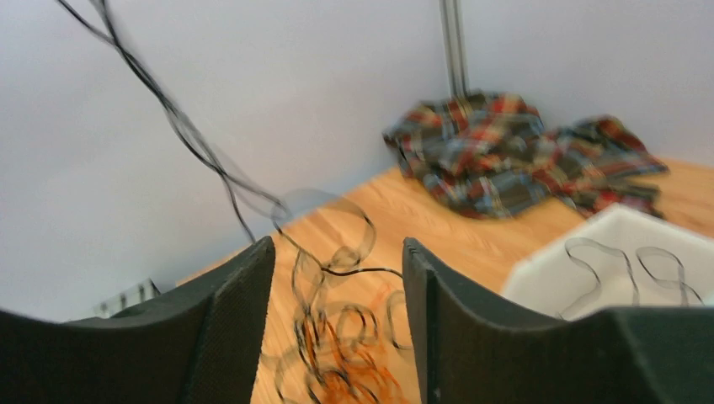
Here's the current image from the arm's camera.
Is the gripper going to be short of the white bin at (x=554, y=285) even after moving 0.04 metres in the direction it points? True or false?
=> True
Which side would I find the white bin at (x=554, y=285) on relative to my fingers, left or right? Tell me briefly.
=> Relative to the end effector, the white bin at (x=554, y=285) falls on the right.
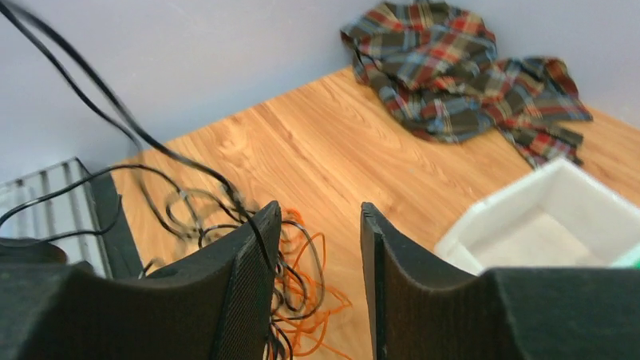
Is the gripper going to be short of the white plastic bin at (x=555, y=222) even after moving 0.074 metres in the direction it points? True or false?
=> True
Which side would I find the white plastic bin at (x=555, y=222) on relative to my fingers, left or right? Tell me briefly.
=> Relative to the end effector, the white plastic bin at (x=555, y=222) falls on the right.
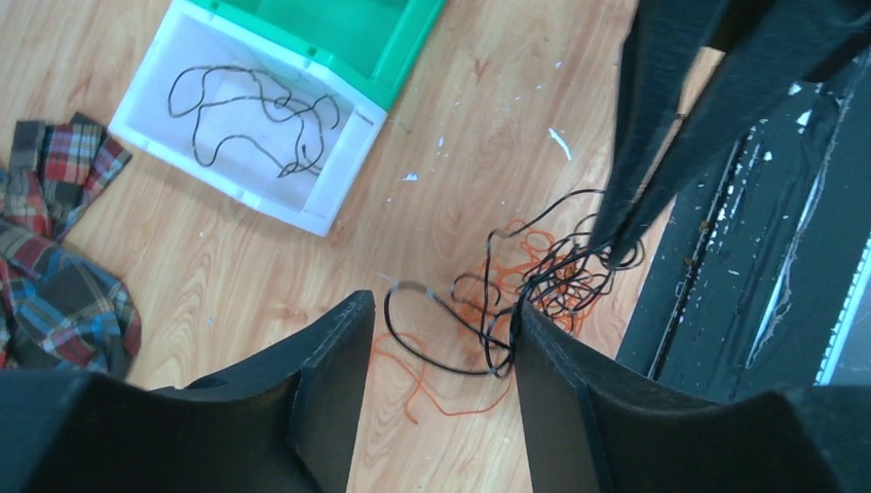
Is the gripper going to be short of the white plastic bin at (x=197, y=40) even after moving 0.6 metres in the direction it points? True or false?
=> False
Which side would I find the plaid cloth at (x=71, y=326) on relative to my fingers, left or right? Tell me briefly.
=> Relative to the end effector, the plaid cloth at (x=71, y=326) falls on the left.
